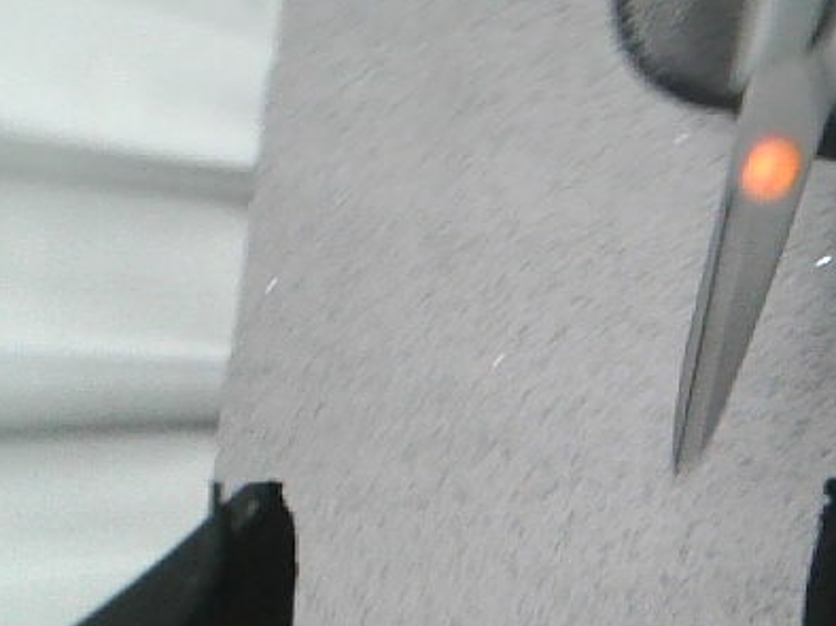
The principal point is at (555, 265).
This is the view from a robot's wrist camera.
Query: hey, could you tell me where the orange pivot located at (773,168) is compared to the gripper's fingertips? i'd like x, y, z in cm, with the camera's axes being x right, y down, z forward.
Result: [4.3, -5.2, 8.9]
